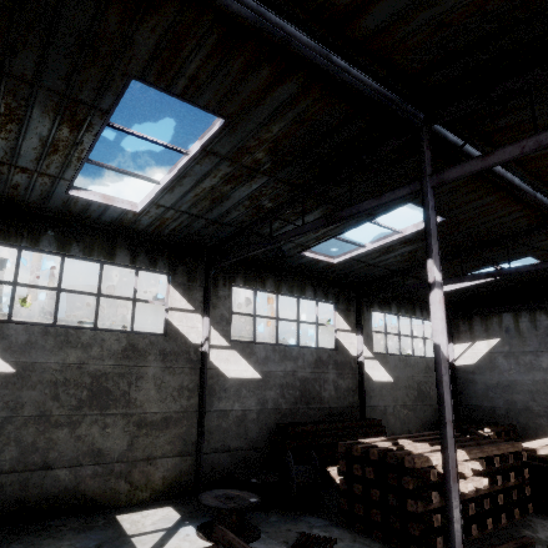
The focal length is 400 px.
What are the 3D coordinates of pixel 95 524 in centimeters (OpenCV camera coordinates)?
(-441, 617, 920)

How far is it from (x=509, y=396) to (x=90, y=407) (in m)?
19.6

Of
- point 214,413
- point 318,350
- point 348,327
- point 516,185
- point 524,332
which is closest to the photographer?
point 516,185

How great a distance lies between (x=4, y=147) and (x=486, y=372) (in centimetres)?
2286

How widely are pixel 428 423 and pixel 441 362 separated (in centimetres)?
1582

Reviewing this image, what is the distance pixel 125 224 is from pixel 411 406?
1604cm

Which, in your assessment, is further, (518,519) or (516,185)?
(518,519)

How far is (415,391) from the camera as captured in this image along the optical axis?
20520 millimetres

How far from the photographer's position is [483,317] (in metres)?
22.4

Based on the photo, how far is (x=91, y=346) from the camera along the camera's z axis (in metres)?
10.8

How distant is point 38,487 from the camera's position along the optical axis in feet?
30.4

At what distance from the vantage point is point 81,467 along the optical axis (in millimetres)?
10015

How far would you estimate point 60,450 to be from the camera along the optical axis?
32.0ft

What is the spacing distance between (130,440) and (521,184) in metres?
12.5

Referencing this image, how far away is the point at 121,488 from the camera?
10.6 m

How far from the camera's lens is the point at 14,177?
8838 mm

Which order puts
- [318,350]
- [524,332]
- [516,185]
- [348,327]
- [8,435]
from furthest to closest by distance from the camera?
1. [524,332]
2. [348,327]
3. [318,350]
4. [516,185]
5. [8,435]

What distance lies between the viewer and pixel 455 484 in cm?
664

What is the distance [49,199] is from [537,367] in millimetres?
21789

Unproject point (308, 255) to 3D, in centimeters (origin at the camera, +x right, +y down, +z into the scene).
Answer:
(118, -66, 1496)

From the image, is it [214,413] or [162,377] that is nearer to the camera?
[162,377]

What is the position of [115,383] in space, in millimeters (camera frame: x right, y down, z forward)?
(-4621, 3180, 10992)
